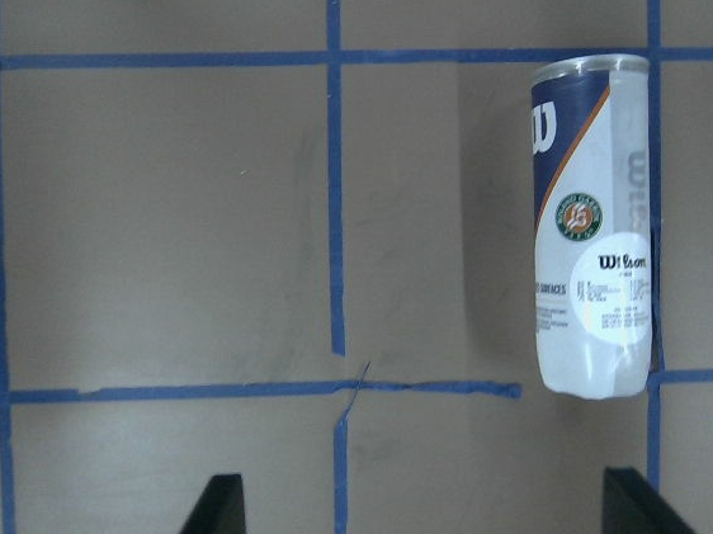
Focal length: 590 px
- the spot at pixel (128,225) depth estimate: 431 millimetres
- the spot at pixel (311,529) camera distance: 442 millimetres
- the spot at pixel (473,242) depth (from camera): 435 millimetres
